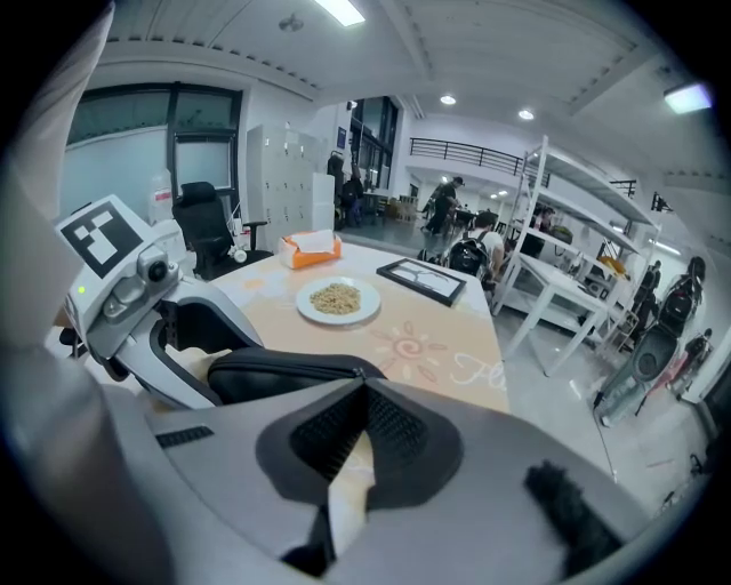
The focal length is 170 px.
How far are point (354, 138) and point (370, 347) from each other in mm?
4335

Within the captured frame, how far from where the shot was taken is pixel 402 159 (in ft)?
13.181

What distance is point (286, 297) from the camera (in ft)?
1.008

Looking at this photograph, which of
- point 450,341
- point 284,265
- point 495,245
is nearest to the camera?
point 450,341

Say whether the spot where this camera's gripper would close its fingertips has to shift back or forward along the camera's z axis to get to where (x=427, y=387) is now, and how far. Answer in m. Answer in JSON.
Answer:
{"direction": "forward", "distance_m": 0.074}

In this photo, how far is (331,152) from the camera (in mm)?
2537

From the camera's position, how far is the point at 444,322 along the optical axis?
0.951 ft

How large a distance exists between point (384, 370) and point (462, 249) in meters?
1.345

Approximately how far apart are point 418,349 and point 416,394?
0.524 feet

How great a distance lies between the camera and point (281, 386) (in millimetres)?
106

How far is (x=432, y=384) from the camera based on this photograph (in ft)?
0.610

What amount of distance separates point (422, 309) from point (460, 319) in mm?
78

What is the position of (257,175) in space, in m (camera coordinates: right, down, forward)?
(-1.331, -1.417, 1.598)

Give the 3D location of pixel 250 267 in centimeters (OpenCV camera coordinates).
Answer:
(-31.2, -6.8, 39.8)

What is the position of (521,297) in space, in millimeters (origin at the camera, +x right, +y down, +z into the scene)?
(1881, 47, 1713)

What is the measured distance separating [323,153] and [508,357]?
3657 mm

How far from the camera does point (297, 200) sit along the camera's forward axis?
7.098 feet

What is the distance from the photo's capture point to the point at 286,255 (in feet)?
1.333

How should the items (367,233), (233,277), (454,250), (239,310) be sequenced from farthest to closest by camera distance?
1. (367,233)
2. (454,250)
3. (233,277)
4. (239,310)

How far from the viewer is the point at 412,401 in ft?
0.242

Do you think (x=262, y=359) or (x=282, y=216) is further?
(x=282, y=216)

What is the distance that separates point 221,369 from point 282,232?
2471 mm

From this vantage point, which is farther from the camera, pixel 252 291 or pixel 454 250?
pixel 454 250

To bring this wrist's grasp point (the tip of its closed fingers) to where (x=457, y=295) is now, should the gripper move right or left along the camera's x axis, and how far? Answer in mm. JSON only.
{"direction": "right", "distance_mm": 202}

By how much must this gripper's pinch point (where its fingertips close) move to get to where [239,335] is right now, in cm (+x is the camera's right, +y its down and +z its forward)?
(-11.2, -1.5, 2.7)

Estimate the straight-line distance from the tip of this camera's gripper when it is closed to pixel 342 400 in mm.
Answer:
26
